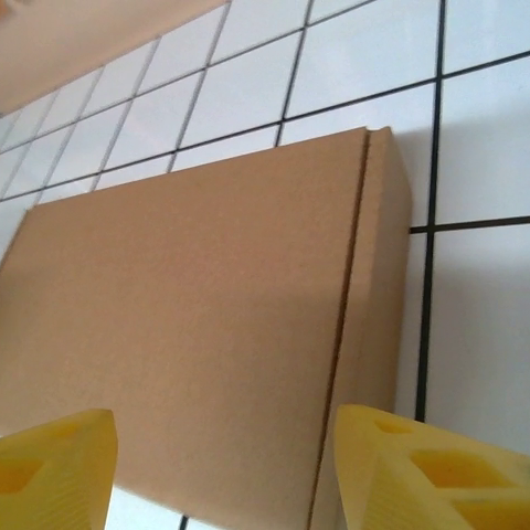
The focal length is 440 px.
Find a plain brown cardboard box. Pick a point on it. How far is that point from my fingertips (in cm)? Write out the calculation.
Where the fingertips would meet: pixel (224, 430), depth ~ 9.3 cm
Plain brown cardboard box: pixel (213, 303), depth ~ 18.9 cm
Ahead = object depth - fingertip depth = 18.9 - 9.3 = 9.6 cm
Right of the fingertips ~ -0.3 cm
Down from the fingertips ~ -2.0 cm
Distance = sqrt(ahead**2 + right**2 + down**2) = sqrt(9.6**2 + (-0.3)**2 + (-2.0)**2) = 9.8 cm
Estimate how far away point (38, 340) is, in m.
0.25
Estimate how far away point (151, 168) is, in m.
0.37
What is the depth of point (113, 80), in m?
0.52
